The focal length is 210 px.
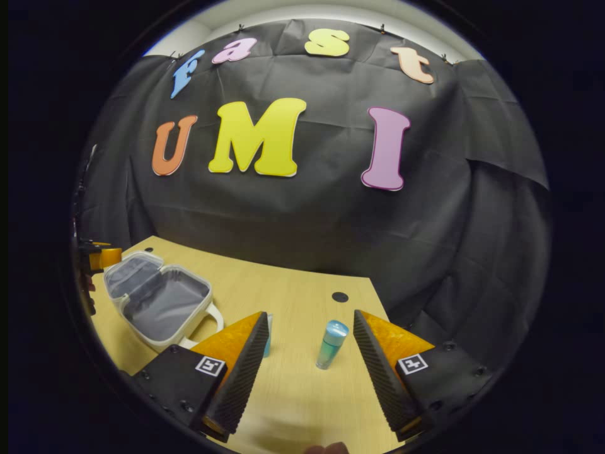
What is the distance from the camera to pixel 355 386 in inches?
11.57

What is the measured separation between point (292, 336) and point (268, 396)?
7.91 inches

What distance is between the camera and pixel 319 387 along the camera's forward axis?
29.2cm

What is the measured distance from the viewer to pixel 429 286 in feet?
2.829

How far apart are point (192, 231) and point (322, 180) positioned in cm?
60.6

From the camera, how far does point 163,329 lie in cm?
36.1

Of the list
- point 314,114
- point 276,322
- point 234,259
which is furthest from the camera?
point 234,259

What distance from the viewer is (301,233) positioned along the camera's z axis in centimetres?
78.1

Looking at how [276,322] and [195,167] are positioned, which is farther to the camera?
[195,167]

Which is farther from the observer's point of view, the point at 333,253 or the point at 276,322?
the point at 333,253

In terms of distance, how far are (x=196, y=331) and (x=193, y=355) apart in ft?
1.494

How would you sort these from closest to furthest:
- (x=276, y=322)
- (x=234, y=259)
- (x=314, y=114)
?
(x=276, y=322) < (x=314, y=114) < (x=234, y=259)

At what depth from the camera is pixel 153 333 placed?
0.334 meters

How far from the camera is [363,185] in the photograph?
0.708 meters

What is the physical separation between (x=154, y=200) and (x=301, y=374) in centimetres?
103.5

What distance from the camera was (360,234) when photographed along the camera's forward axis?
770 mm

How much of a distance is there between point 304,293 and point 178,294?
1.337 feet

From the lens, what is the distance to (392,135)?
2.128 ft

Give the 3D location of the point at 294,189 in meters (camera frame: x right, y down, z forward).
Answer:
(-0.027, -0.154, 0.733)

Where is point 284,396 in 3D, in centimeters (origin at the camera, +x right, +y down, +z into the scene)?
(-3.6, 35.9, 26.2)

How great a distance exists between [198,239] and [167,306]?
0.440m

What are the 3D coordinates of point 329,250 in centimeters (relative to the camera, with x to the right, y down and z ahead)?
(10.5, 10.2, 79.8)

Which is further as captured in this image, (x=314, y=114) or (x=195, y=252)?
(x=195, y=252)
